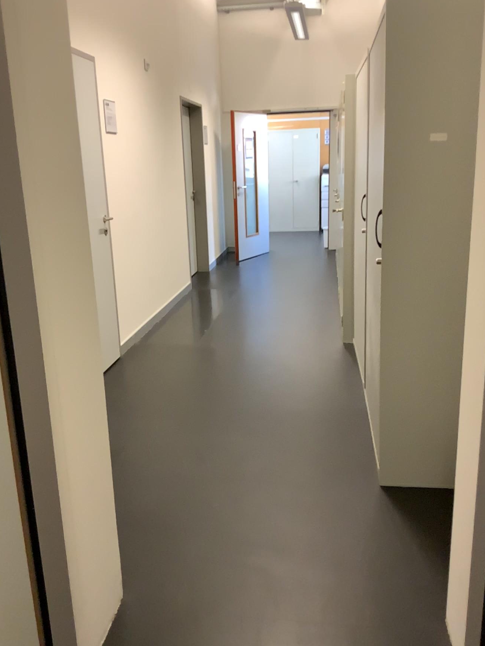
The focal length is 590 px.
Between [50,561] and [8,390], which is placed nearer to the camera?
[8,390]

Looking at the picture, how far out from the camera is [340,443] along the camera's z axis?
9.50 ft

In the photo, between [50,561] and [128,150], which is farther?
[128,150]

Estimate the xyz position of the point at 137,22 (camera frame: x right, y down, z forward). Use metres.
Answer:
(-0.85, -2.41, 4.69)

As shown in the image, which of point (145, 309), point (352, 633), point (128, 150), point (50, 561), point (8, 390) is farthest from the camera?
point (145, 309)

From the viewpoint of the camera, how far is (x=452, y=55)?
2.04 meters

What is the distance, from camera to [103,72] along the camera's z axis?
4008 mm

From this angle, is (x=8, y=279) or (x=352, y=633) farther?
(x=352, y=633)

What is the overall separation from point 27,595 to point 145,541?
1030mm

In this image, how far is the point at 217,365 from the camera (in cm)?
403

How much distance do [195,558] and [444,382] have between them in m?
1.19

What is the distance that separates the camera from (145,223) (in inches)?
189

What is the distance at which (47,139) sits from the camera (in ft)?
4.51

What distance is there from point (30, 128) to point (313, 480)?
73.3 inches

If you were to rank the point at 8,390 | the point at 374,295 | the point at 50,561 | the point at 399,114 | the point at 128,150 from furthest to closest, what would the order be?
the point at 128,150 > the point at 374,295 > the point at 399,114 > the point at 50,561 > the point at 8,390

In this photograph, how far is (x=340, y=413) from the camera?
128 inches

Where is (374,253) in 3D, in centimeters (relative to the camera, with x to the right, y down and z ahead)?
(53, -28, 237)

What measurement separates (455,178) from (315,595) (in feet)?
4.95

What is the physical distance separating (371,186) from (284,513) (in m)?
1.32

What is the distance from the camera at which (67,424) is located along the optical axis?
4.99 feet

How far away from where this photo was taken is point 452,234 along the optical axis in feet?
7.19

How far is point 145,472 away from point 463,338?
1.72m

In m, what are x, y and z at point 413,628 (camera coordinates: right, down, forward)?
(0.50, 0.89, 1.76)
